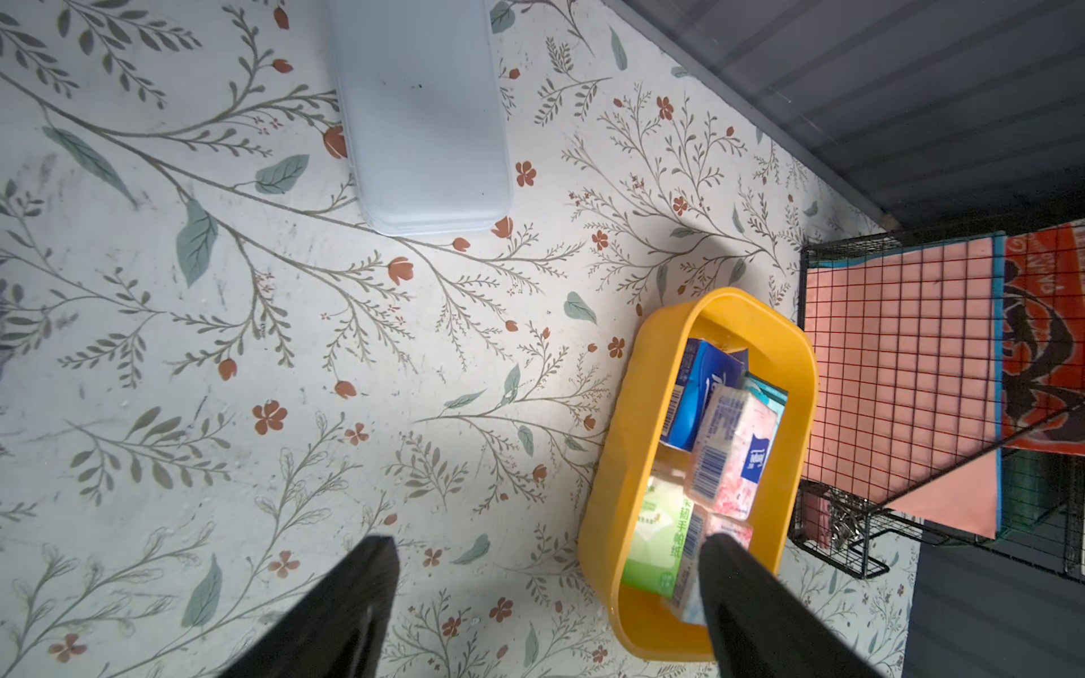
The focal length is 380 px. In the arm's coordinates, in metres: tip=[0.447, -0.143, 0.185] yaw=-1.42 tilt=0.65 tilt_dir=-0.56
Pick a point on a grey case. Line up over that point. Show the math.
Grey case: pixel (423, 118)
Spot straight below the gripper: (425, 424)
Offset right in the picture ≈ -0.008 m
Offset up in the picture ≈ 0.164 m
Picture right, in the arm's axes = (cos(yaw), sin(yaw)) = (cos(-1.42), sin(-1.42)) = (0.150, -0.989)
Picture up, in the arm's axes = (-sin(yaw), cos(yaw)) = (0.989, 0.150)
Move = offset right * picture right + offset up * picture up = -0.008 * (0.150, -0.989) + 0.164 * (0.989, 0.150) = (0.161, 0.033) m
Target = tip + move = (0.447, -0.143) + (0.161, 0.033) = (0.608, -0.110) m
Distance to move = sqrt(0.161^2 + 0.033^2) = 0.164 m
Already lined up (within 0.02 m)? 0.164 >= 0.02, so no
